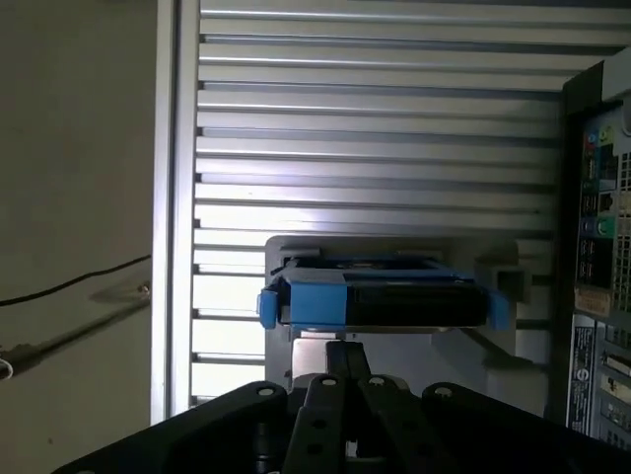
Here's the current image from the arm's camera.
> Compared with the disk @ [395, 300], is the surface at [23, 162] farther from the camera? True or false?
True.
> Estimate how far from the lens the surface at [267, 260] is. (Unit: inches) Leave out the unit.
13.1
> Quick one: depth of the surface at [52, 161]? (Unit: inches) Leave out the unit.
44.2
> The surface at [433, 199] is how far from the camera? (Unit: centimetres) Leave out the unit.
33.3
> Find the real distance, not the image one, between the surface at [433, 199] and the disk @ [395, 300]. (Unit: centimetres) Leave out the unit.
17.3
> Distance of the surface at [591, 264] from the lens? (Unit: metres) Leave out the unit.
0.300
